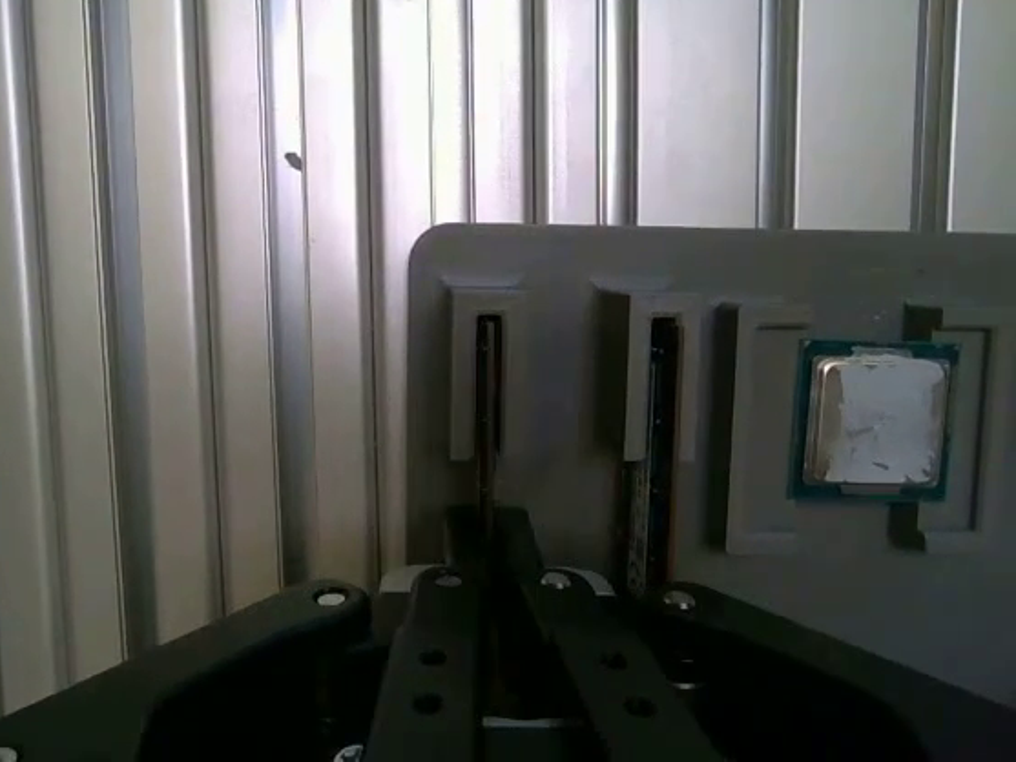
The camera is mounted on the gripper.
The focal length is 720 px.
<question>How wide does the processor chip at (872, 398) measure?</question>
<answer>1.3 inches</answer>
